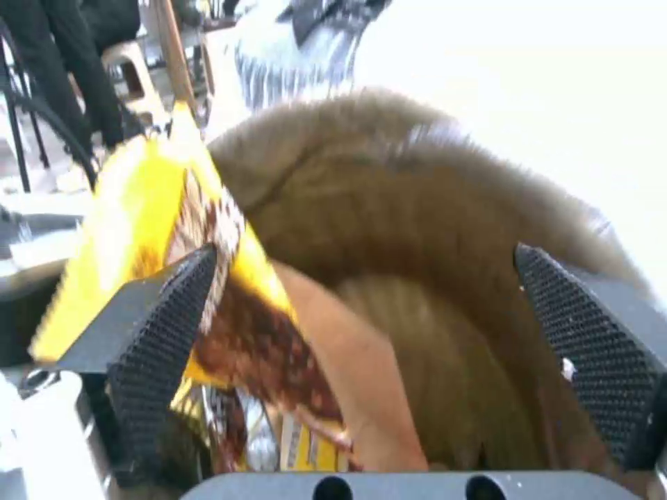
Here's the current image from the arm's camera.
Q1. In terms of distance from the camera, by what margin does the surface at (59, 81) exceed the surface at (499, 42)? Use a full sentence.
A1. The surface at (59, 81) is more remote from the camera than the surface at (499, 42) by 126.1 cm.

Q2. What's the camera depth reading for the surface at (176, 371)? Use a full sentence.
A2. The estimated depth of the surface at (176, 371) from the camera is 9.0 cm.

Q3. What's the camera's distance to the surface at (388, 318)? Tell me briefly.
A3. The surface at (388, 318) is at a depth of 25.4 cm.

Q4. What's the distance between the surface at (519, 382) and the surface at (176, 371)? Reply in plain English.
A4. Straight-line distance, the surface at (519, 382) to the surface at (176, 371): 19.1 cm.

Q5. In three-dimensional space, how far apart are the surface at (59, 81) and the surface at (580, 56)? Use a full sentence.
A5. The distance separating the surface at (59, 81) and the surface at (580, 56) is roughly 204.5 cm.

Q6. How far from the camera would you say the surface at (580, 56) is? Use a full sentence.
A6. Along the camera's viewing axis, the surface at (580, 56) is 26.9 cm out.

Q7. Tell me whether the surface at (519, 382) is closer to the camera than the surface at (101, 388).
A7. No.

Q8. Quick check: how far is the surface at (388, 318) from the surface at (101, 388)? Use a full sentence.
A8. The distance from the surface at (388, 318) to the surface at (101, 388) is 20.9 cm.

